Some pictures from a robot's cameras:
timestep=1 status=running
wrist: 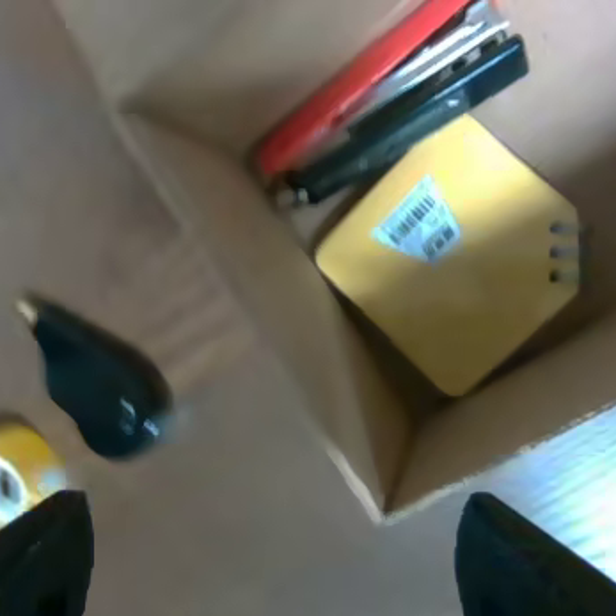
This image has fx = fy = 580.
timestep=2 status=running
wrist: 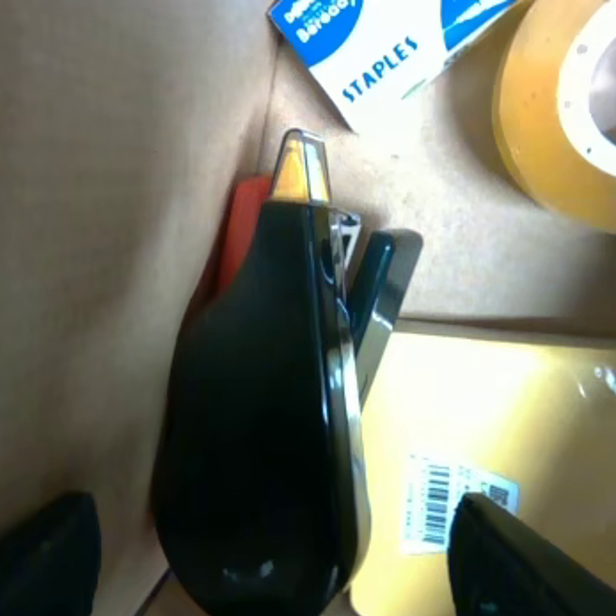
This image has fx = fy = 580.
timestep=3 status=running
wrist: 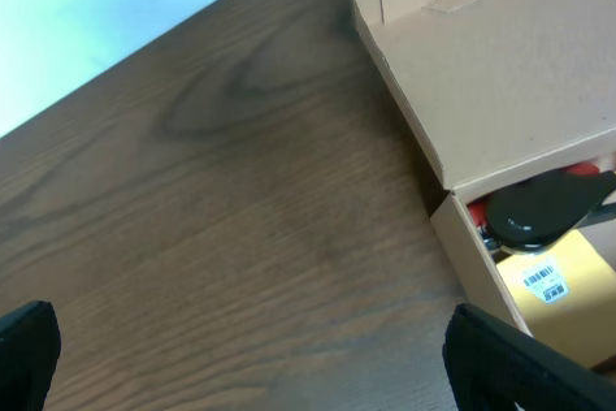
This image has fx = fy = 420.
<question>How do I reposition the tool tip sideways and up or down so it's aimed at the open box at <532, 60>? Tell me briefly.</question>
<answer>17.3cm to the right and 2.4cm up, roughly.</answer>
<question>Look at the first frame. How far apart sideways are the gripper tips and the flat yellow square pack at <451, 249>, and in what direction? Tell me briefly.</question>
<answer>6.8cm to the right to line up with the flat yellow square pack at <451, 249>.</answer>
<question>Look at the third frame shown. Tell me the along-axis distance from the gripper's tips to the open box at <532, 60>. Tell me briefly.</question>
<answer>That'd be 18.9cm.</answer>
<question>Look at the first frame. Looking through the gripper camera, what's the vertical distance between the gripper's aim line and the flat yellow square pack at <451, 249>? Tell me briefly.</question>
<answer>That's 0.2cm up, gripper frame.</answer>
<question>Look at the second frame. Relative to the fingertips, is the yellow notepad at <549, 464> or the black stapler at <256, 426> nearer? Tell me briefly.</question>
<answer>the black stapler</answer>
